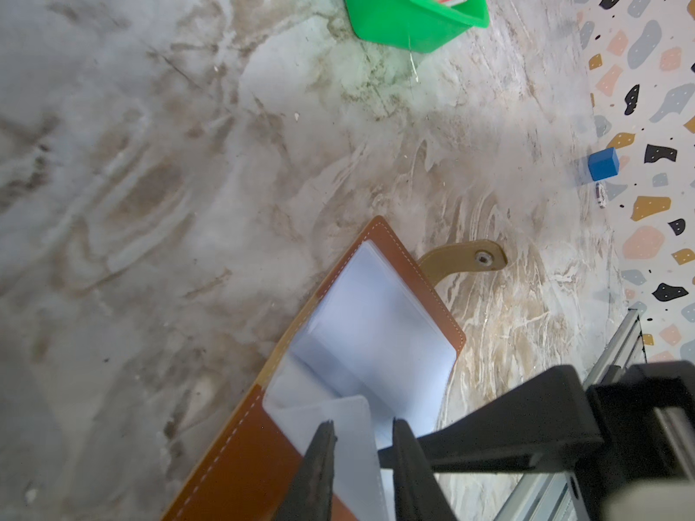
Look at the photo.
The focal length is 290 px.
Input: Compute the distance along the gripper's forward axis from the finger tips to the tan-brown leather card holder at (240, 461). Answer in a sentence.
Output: It's 0.2 inches.
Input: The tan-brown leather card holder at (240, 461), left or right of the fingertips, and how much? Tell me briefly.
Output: 1.8 inches left, more or less.
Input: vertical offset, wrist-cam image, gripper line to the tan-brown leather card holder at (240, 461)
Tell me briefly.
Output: Estimate: 0.8 inches down.
